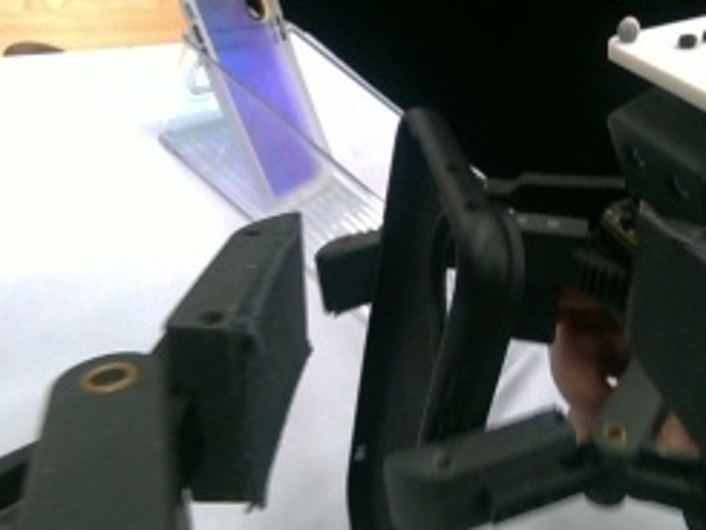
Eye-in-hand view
The z-distance from the camera to point (x=681, y=168) is 16.3 centimetres.
In this image, the depth of point (x=494, y=280) is roughly 9.8 centimetres.
A straight line from point (x=21, y=419) to point (x=407, y=468) would be 18.8 centimetres long.
The photo places point (x=217, y=318) at a depth of 7.5 centimetres.
For point (x=407, y=468) versus point (x=21, y=419), closer to the camera is point (x=407, y=468).
Along the camera's viewing axis, point (x=133, y=44) is 50.2 centimetres out.
